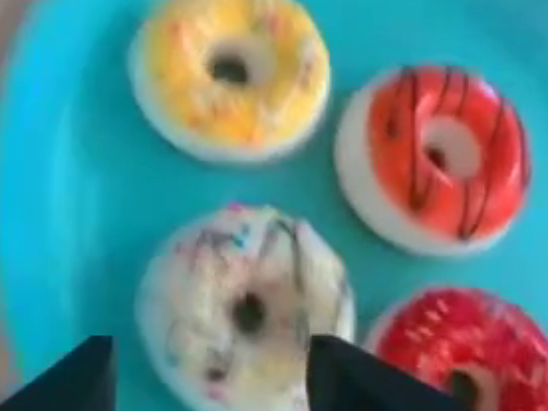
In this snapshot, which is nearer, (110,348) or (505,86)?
(110,348)

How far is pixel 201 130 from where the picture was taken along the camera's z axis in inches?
5.96

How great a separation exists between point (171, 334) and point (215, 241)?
0.023 metres

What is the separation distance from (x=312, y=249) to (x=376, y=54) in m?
0.069

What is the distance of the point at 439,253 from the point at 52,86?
0.333ft

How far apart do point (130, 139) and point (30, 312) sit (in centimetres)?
5.2

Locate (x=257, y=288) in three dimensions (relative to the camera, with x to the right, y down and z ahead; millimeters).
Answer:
(-4, 18, 141)

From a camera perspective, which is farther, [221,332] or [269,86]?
[269,86]

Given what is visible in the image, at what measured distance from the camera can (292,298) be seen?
0.142 m

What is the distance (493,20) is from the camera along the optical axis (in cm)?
20.0

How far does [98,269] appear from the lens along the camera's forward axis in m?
0.148

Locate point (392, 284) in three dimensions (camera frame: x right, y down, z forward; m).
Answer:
(0.029, 0.020, 0.169)

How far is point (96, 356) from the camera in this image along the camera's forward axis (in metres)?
0.091

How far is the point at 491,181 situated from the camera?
0.547 feet

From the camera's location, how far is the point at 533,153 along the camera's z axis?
0.198m

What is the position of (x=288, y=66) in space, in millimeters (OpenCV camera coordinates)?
(3, -33, 163)

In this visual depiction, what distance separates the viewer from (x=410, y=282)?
0.563 ft

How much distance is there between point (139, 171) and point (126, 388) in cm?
5.3

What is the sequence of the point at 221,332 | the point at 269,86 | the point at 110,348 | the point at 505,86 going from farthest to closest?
the point at 505,86 > the point at 269,86 > the point at 221,332 > the point at 110,348

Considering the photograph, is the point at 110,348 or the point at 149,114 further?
the point at 149,114

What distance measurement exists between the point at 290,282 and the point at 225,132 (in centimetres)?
3.8

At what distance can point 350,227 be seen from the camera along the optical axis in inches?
6.76

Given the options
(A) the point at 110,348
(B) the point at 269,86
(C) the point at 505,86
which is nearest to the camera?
(A) the point at 110,348
